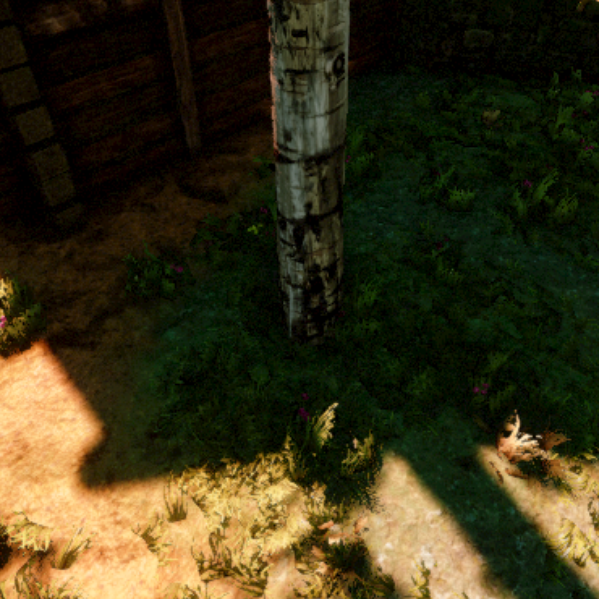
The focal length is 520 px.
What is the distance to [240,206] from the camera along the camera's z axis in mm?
5753

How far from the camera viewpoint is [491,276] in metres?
5.09

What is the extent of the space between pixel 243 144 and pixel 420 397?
3.98m

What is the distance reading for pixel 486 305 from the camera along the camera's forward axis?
4855 millimetres

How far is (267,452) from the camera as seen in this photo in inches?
157

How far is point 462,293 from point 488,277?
1.27 feet

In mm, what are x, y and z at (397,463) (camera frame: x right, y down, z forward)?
(708, 1132, 3961)

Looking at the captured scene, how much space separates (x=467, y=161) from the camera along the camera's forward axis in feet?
20.7

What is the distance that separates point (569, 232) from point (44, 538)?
5.37 metres

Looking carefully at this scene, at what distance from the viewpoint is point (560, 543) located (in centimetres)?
362

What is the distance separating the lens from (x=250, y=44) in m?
5.99

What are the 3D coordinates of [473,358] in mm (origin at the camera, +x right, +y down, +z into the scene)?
(1464, 456, 4468)

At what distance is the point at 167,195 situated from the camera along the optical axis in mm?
5876

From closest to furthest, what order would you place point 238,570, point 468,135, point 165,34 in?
point 238,570
point 165,34
point 468,135

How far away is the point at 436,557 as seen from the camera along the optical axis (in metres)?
3.59

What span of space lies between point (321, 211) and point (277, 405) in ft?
5.31

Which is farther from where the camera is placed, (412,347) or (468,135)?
(468,135)

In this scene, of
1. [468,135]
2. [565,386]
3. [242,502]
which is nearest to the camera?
[242,502]

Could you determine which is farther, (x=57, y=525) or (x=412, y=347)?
(x=412, y=347)

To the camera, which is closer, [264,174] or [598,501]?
[598,501]

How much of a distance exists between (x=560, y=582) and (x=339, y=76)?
335cm

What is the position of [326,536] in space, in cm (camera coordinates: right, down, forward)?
(18, 149, 367)

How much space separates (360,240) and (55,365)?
3.04 meters
